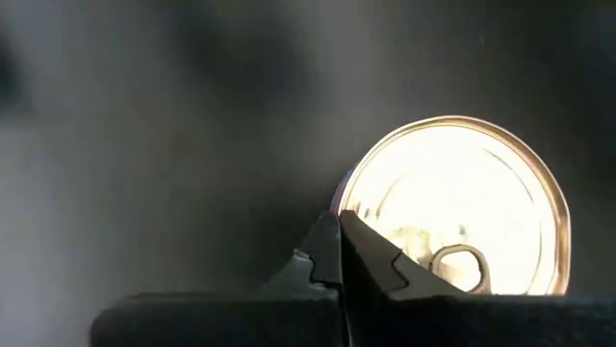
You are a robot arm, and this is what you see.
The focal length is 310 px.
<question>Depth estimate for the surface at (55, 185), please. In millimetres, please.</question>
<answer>147 mm</answer>
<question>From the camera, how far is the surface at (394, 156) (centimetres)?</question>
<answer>12.1 cm</answer>
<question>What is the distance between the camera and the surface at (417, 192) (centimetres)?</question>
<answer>12.2 cm</answer>
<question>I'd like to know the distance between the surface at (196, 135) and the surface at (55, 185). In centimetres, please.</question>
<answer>7.0 cm</answer>
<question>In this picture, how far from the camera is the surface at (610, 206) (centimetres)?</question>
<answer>15.7 cm</answer>
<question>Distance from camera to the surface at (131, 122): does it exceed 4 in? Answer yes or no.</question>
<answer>yes</answer>
